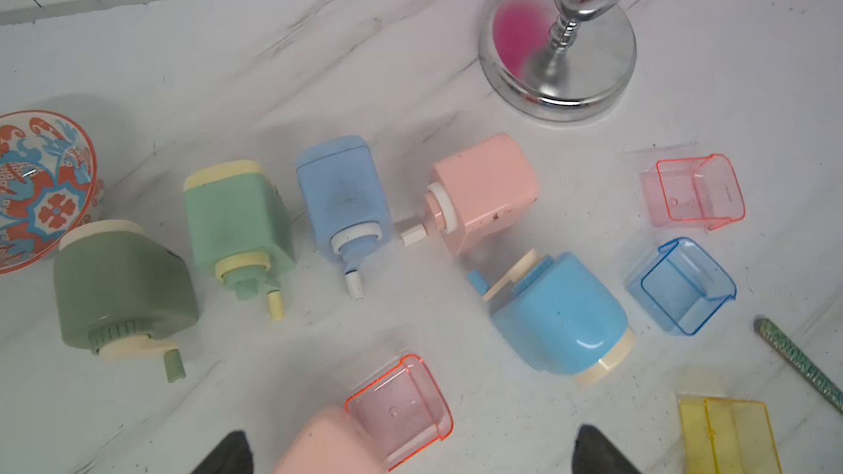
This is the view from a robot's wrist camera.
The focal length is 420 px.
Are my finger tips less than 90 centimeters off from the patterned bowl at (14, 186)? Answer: yep
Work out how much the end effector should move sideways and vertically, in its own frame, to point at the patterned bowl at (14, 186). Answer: left 31 centimeters, down 5 centimeters
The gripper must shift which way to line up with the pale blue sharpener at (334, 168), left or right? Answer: left
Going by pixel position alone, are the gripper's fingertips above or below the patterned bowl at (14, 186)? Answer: below
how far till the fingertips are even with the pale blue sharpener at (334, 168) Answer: roughly 20 centimeters
